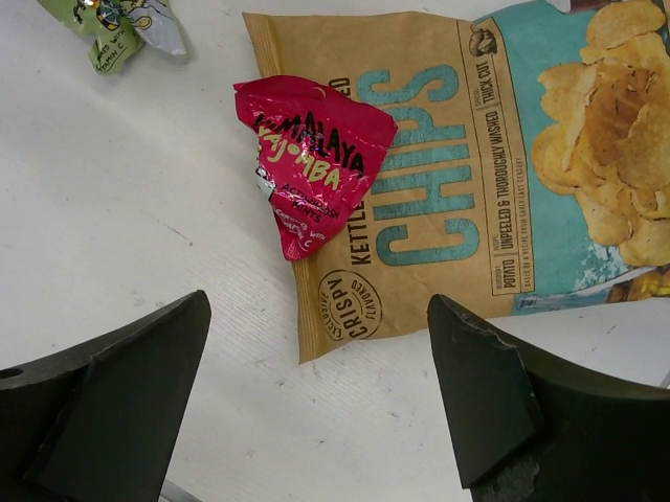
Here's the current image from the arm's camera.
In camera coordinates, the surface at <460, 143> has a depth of 20.9 cm.
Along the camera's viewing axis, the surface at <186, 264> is 28.2 cm out.
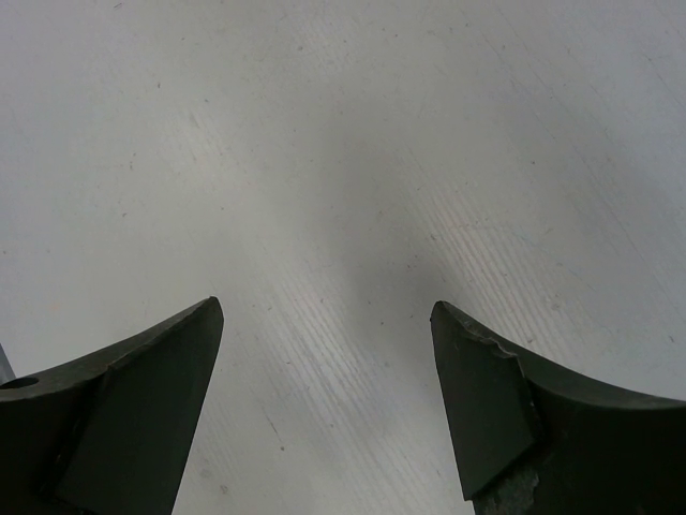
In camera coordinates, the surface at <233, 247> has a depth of 26.4 cm.
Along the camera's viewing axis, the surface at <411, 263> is 24.1 cm out.
